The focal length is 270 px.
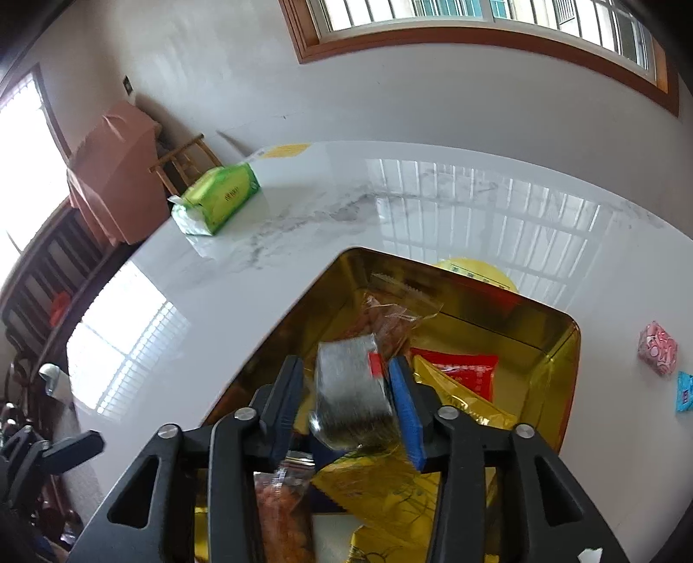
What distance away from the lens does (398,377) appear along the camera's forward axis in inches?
4.12

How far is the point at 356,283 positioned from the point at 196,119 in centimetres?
184.5

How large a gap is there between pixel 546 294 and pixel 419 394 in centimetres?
17.9

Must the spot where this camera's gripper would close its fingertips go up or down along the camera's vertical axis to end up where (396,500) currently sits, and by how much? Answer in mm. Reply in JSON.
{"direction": "down", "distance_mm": 61}

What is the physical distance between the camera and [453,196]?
0.982 feet

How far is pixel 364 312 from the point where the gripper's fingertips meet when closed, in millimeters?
64

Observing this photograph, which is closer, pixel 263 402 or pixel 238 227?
pixel 263 402

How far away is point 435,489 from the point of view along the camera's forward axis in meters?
0.096

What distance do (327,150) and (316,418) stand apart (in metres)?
0.510

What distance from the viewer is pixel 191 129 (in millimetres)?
1364

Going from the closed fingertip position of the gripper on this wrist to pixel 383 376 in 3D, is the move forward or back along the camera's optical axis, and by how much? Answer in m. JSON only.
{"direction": "back", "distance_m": 0.018}

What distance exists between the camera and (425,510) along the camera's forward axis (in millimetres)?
90

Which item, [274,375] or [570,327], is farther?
[274,375]

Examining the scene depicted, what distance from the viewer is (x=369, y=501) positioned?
99 mm

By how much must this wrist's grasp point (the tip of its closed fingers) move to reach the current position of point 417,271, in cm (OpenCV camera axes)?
(4.8, -5.2, 4.8)

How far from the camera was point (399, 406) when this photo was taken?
0.096 m

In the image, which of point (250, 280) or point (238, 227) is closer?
point (250, 280)

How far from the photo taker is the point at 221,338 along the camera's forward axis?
0.238 meters

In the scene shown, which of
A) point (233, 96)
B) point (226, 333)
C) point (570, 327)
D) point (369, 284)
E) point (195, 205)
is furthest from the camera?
point (233, 96)

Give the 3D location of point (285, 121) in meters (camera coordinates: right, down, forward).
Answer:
(-0.295, -0.847, 1.091)

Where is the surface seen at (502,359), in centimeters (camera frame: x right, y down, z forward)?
(11.2, 4.7, 16.3)

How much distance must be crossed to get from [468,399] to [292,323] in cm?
12.1

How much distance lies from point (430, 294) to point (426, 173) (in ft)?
0.809

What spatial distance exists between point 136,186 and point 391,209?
6.687ft

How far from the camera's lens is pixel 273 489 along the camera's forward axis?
104 millimetres

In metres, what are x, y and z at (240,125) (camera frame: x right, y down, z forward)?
(-0.596, -0.953, 1.211)

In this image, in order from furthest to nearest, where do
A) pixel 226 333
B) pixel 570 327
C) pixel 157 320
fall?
pixel 157 320 > pixel 226 333 > pixel 570 327
